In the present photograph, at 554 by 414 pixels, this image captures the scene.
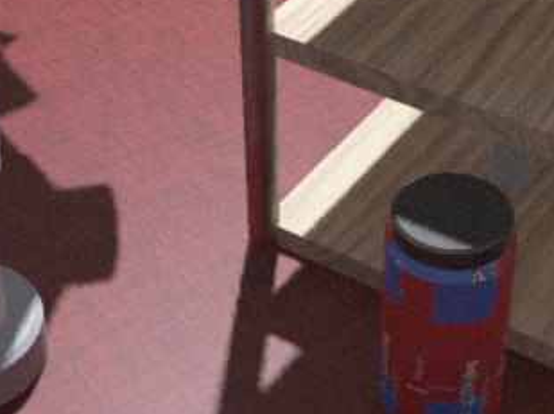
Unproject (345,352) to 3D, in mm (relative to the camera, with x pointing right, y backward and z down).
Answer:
(41, -915, 88)

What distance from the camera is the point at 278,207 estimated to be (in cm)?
97.0

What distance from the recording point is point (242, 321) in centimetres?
93.6

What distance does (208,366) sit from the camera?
90.8cm

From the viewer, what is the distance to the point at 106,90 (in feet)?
3.67

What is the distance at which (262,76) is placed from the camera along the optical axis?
892 mm

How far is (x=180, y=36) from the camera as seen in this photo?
1.17 m

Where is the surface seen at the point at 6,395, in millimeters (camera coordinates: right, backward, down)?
(-159, -880, 110)

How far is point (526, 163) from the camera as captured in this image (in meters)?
0.99

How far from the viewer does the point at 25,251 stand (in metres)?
0.99

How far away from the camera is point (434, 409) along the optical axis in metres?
0.84
